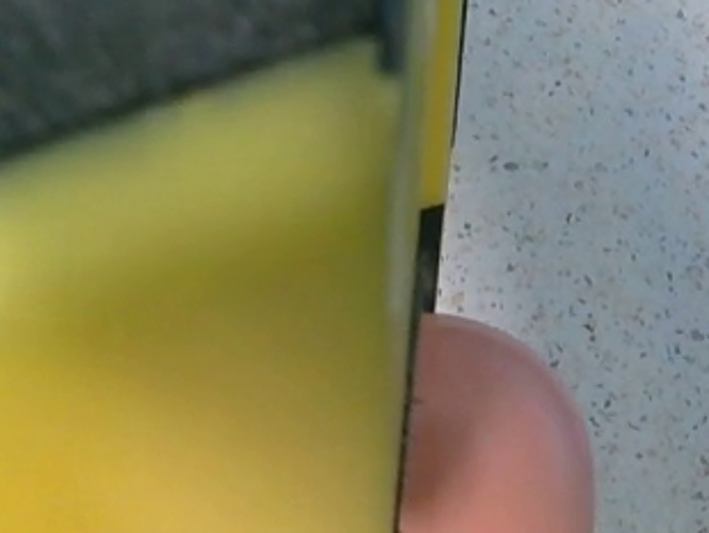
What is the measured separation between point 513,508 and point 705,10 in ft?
1.114

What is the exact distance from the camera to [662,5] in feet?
1.172

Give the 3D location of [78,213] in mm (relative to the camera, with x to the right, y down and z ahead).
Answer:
(-14, -3, 46)

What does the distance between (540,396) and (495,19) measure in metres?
0.286

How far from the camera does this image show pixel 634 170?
12.82 inches

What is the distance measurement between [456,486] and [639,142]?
0.286 meters

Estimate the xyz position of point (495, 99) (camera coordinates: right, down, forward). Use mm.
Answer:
(50, -60, 325)

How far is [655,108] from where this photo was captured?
1.109 ft

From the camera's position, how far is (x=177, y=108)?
4.5 cm

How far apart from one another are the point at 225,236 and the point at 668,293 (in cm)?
28.7

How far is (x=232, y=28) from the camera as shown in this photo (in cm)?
4.3

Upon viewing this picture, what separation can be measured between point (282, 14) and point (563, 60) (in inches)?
12.30

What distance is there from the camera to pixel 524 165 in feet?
1.041

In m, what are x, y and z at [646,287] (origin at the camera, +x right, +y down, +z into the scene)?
(0.100, 0.007, 0.309)

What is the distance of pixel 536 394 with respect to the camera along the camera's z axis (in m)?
0.074

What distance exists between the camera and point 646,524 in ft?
0.911

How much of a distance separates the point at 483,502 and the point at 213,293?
31 millimetres

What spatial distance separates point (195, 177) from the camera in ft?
0.148
